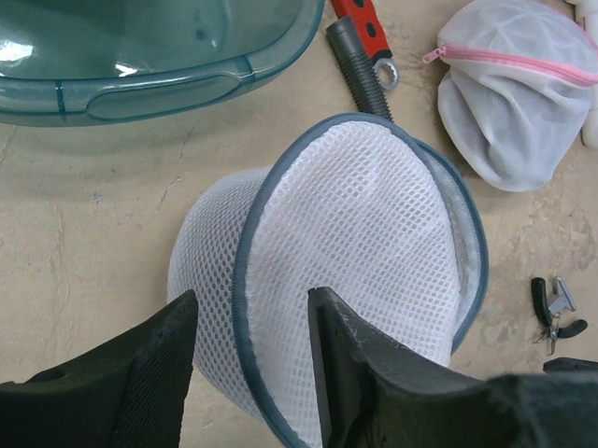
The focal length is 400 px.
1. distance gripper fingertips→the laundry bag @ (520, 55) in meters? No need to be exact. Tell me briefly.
The distance from the fingertips to the laundry bag @ (520, 55) is 0.31 meters.
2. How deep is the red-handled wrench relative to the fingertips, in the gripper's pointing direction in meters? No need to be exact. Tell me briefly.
The gripper's remaining advance to be level with the red-handled wrench is 0.28 meters.
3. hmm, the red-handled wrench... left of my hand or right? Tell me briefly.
To reach the red-handled wrench, the hand has to go right.
